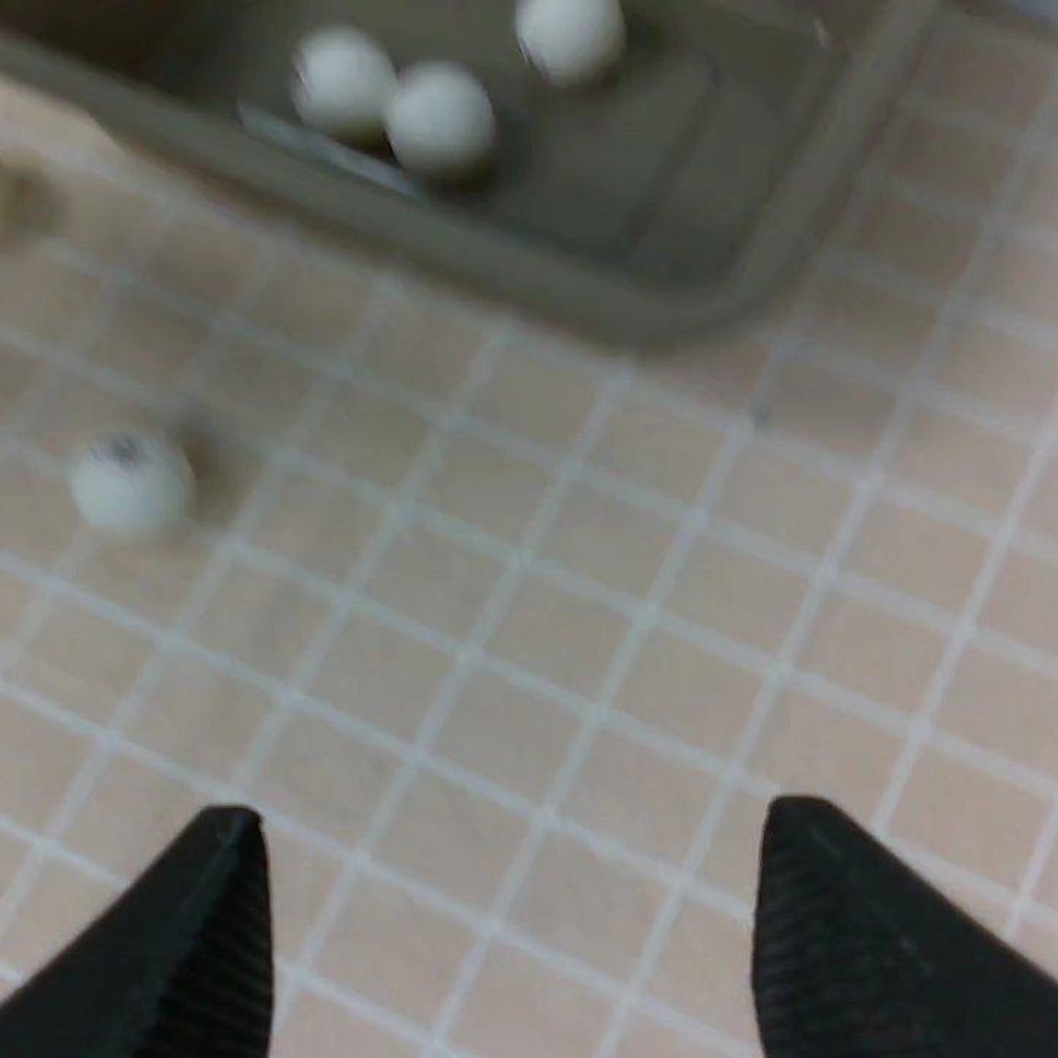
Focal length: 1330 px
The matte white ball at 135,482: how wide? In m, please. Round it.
0.04 m
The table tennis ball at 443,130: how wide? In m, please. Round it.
0.04 m
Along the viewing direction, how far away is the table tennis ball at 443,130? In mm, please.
486 mm
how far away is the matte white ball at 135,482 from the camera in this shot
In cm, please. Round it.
44 cm
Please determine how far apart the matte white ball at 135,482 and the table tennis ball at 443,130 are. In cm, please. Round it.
17 cm
